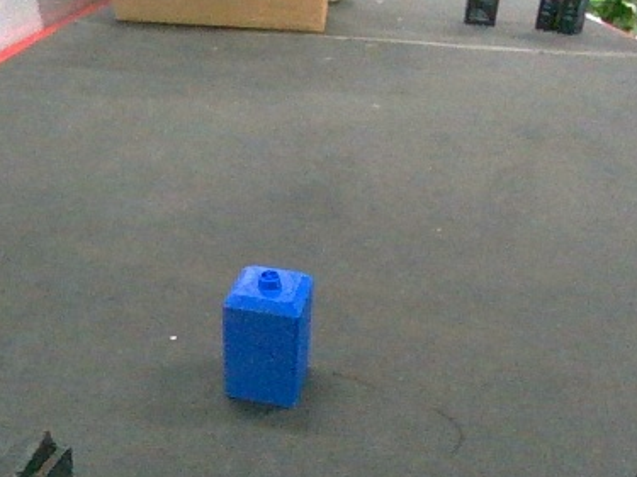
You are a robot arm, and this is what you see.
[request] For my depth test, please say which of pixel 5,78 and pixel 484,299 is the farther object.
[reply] Pixel 5,78.
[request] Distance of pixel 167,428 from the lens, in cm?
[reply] ~38.9 cm.
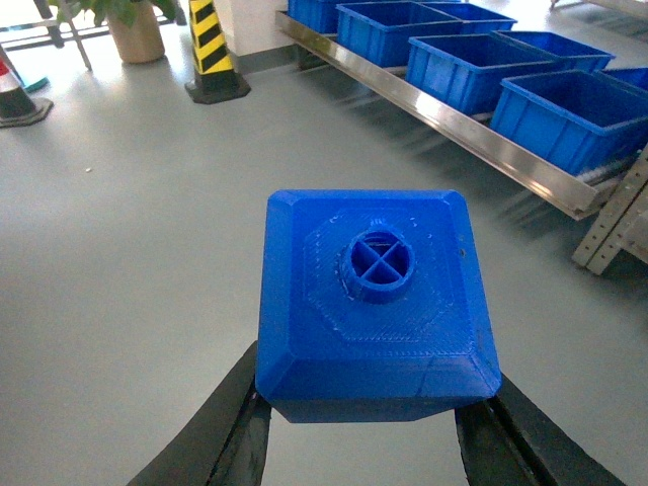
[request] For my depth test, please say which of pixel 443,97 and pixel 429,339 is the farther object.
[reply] Pixel 443,97.
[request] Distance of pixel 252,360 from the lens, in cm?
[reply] ~7.8 cm.
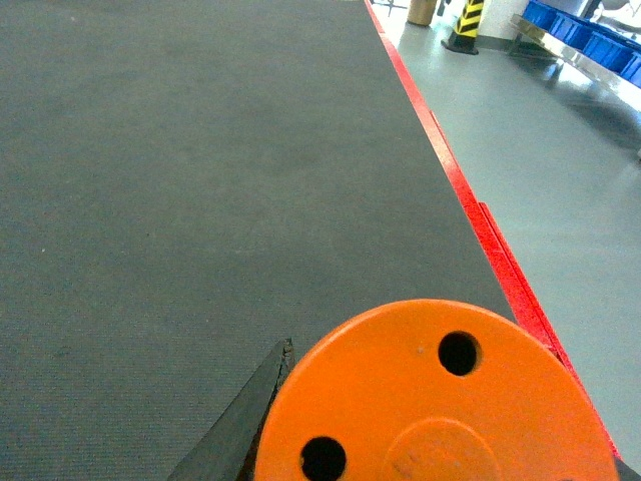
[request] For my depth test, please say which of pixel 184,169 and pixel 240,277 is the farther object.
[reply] Pixel 184,169.
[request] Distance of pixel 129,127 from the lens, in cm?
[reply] ~51.3 cm.
